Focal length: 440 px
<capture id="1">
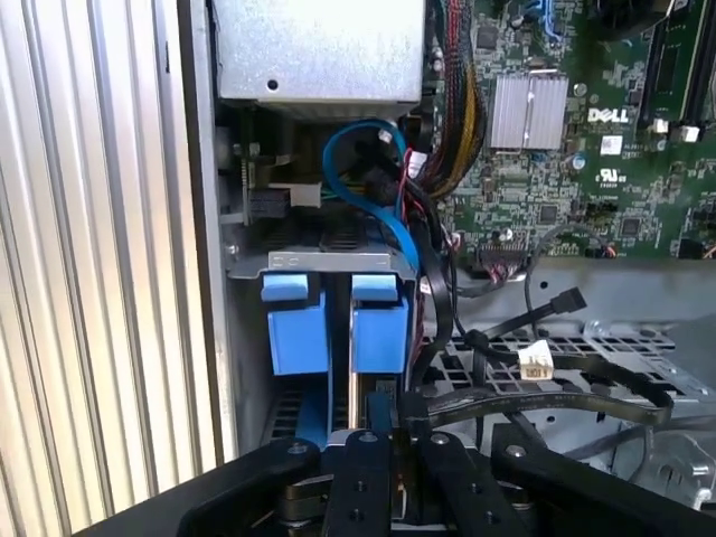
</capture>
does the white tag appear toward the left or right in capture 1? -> right
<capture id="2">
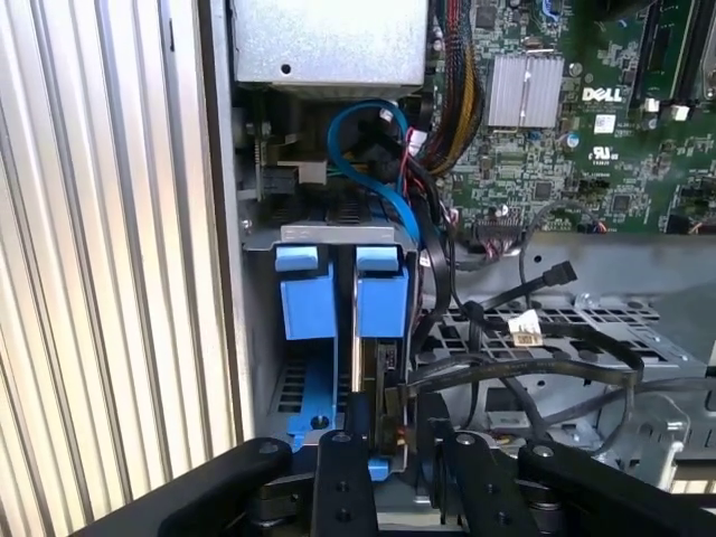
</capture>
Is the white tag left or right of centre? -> right
